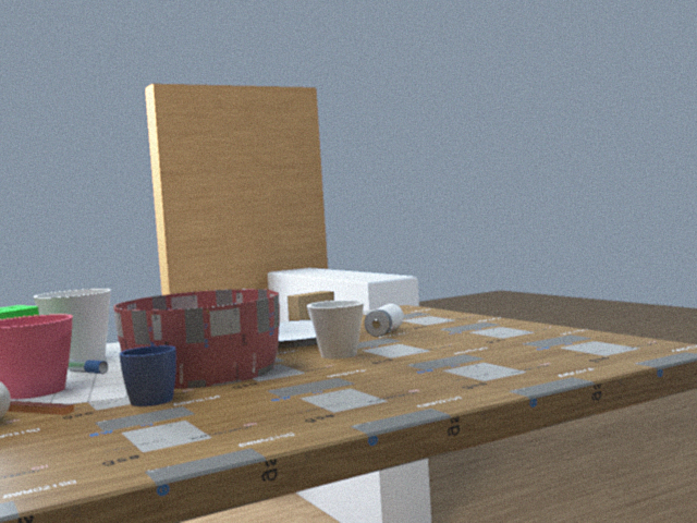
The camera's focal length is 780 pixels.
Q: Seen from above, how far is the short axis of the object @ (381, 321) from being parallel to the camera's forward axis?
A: 68 deg
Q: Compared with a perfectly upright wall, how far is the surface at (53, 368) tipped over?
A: 12 deg
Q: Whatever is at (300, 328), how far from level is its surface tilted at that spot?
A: 15 deg
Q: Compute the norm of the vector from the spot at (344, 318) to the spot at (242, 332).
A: 0.13 m
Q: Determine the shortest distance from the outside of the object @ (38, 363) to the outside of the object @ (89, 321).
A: 0.08 m
